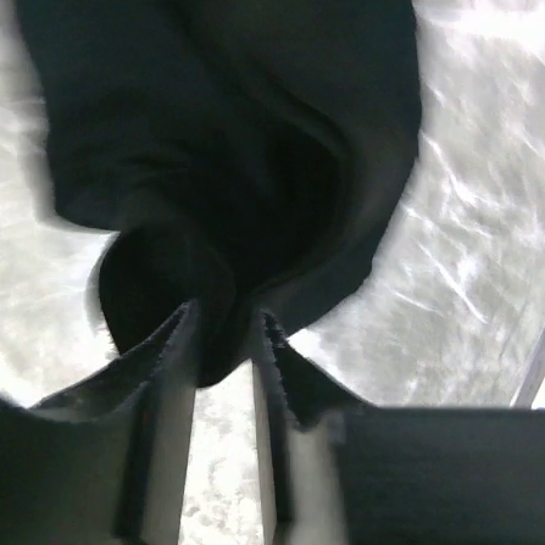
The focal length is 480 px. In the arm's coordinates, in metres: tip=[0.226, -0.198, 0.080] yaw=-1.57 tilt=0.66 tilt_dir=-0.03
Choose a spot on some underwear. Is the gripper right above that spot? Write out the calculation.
Underwear: pixel (223, 110)
Going straight down, the gripper lands at: (229, 267)
Offset right in the image ≈ -0.002 m
Offset up in the image ≈ 0.066 m
Image right, in the arm's axes = (cos(yaw), sin(yaw)) = (cos(-1.57), sin(-1.57)) = (0.001, -1.000)
Image up, in the arm's axes = (-sin(yaw), cos(yaw)) = (1.000, 0.001)
Move = offset right × image right + offset up × image up = -0.002 × (0.001, -1.000) + 0.066 × (1.000, 0.001) = (0.066, 0.002) m
New position = tip + move = (0.226, -0.198) + (0.066, 0.002) = (0.292, -0.196) m
Length of the move = √(0.066² + 0.002²) = 0.066 m
Lined up (within 0.02 m)? 0.066 ≥ 0.02, so no
